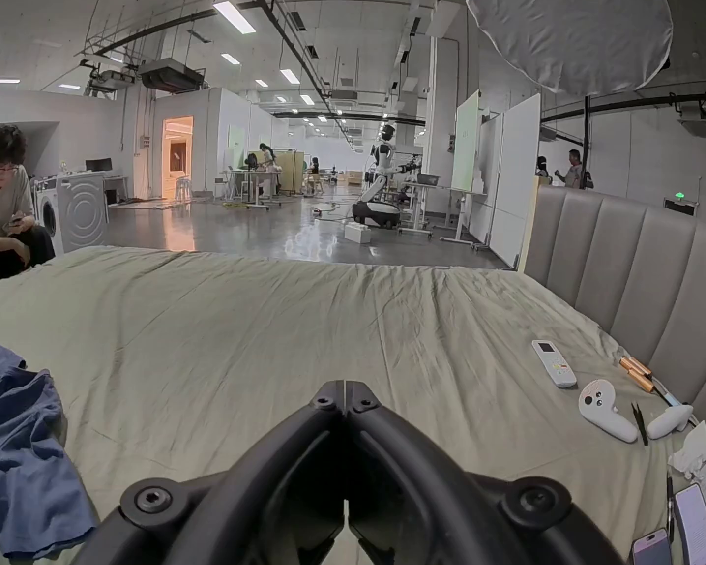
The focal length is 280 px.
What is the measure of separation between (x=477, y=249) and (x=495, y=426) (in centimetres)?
344.1

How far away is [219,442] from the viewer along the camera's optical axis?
275 mm

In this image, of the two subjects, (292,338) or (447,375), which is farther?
(292,338)

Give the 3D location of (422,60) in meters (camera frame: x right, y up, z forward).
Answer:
(1.699, 5.226, 5.086)

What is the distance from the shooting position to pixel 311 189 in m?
6.319

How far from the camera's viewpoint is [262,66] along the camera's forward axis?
554.2cm

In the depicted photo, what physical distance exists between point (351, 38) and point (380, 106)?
6.427ft

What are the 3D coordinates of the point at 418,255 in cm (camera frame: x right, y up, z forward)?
(69.4, 27.6, 288.5)

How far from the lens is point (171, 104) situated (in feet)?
16.998

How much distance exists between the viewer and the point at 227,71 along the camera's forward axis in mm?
5408

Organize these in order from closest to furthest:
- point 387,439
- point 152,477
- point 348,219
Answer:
point 387,439 → point 152,477 → point 348,219

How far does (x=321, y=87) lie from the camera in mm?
6131

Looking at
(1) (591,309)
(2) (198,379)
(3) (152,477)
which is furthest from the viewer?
(1) (591,309)

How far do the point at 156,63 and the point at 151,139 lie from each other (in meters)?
2.142

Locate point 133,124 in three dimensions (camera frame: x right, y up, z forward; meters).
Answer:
(-5.422, 3.811, 4.707)

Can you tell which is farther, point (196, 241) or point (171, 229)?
point (171, 229)

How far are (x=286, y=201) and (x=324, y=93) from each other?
3160 millimetres

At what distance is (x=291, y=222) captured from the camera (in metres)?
4.146

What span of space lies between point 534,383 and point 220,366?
52.8 cm

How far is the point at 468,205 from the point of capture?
4.104m

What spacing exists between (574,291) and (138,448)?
101.8 centimetres

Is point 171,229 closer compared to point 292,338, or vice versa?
point 292,338

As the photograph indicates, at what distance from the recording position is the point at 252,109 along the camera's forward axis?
6.122 m
